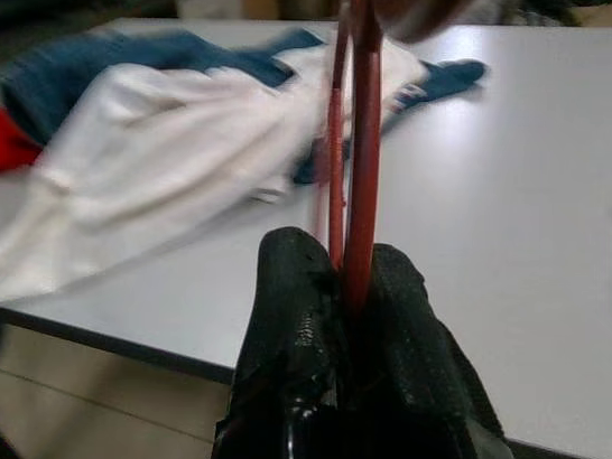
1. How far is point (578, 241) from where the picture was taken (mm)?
287 mm
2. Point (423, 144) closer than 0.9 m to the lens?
yes
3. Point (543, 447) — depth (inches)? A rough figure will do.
8 in
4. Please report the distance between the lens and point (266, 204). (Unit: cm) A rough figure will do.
34 cm
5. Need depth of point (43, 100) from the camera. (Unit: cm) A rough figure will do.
31 cm
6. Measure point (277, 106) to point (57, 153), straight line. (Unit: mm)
161 mm
